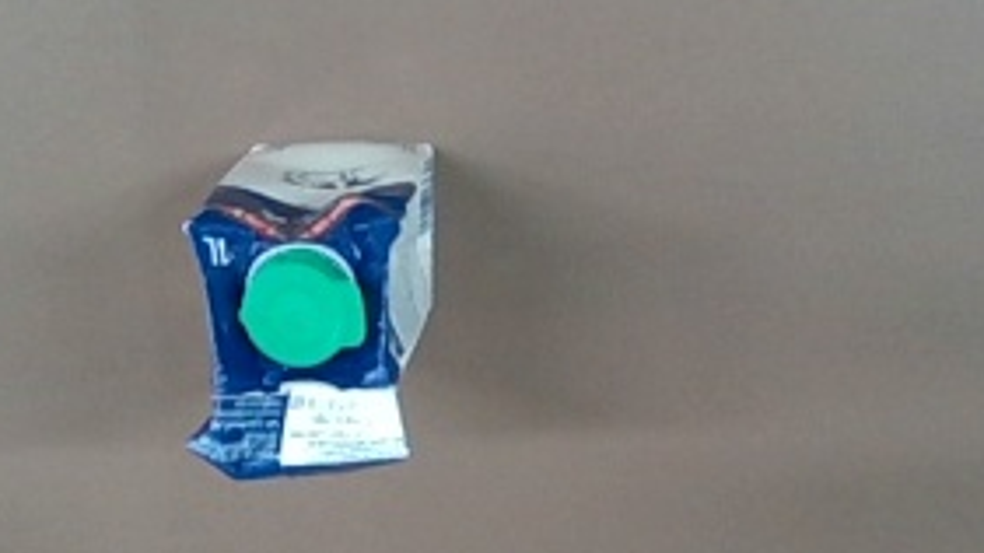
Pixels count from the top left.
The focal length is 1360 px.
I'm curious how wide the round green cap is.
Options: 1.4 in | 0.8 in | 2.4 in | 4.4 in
1.4 in
